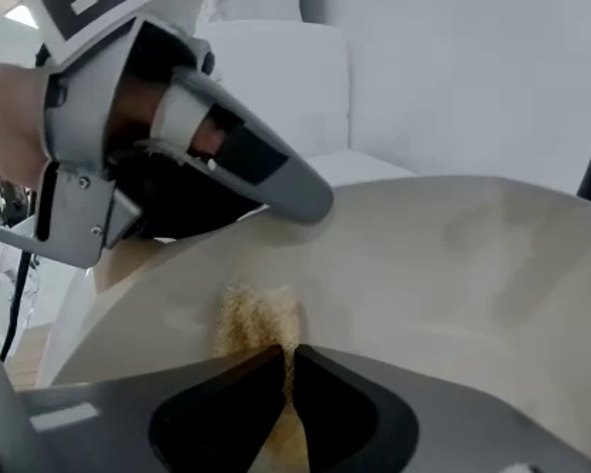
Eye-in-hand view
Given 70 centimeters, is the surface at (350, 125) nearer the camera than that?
Yes.
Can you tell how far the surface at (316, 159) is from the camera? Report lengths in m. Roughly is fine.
0.35 meters.
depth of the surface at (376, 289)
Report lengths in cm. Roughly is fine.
14 centimeters.
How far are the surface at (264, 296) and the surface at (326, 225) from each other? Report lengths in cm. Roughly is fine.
6 centimeters.
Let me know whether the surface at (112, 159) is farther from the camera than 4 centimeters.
Yes.
